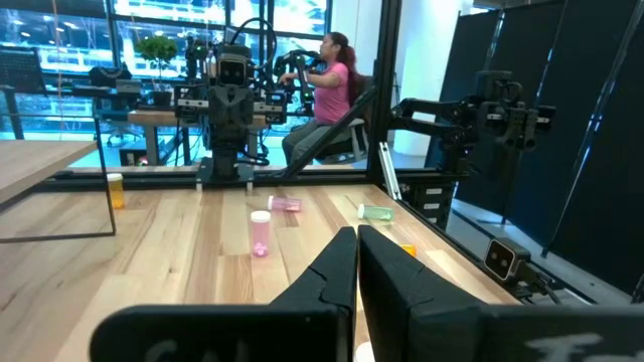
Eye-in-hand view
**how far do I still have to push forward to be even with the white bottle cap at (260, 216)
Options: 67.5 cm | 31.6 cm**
31.6 cm

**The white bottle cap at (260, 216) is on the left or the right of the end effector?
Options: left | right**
left

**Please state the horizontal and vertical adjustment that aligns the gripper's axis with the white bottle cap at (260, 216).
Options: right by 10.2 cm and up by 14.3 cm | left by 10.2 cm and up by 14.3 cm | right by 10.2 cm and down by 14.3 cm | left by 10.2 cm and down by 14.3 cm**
left by 10.2 cm and down by 14.3 cm

